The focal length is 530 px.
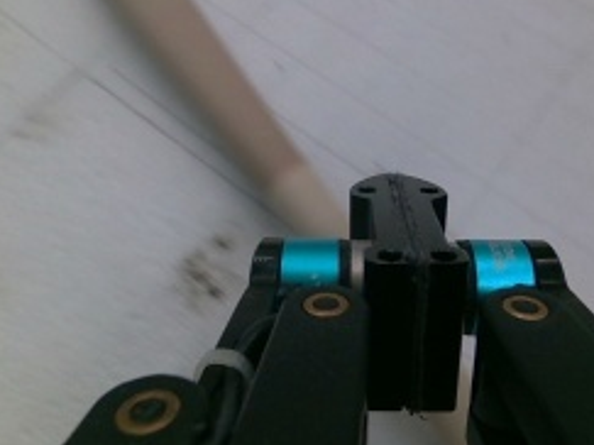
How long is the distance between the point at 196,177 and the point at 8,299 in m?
0.059

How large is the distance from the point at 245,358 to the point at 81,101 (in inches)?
5.21

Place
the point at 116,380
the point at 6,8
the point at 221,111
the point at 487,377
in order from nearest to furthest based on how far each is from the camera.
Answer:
the point at 487,377 < the point at 116,380 < the point at 221,111 < the point at 6,8

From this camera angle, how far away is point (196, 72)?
0.549 ft

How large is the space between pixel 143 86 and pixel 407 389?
133mm

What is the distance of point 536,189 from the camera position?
0.150 meters

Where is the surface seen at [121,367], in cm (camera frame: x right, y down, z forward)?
(-4.4, 3.7, 14.1)

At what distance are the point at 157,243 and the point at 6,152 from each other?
57 mm

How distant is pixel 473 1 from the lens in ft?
0.576

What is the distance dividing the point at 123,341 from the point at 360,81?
102 mm

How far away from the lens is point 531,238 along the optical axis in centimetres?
14.5

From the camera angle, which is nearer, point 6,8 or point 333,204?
point 333,204

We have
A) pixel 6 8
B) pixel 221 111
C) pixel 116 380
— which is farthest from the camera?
pixel 6 8

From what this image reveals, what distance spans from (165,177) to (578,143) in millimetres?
125

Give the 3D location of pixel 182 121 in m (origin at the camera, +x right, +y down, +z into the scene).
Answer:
(-0.035, -0.031, 0.166)

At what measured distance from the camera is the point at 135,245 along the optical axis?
0.153 m

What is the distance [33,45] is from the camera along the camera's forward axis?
0.180m

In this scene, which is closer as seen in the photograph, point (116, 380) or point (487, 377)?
point (487, 377)

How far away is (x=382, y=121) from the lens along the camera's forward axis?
0.529 feet

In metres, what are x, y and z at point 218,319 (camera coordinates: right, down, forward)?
(-0.020, 0.025, 0.144)

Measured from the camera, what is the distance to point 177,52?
0.171 meters

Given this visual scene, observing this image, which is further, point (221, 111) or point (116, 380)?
point (221, 111)

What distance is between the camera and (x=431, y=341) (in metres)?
0.074
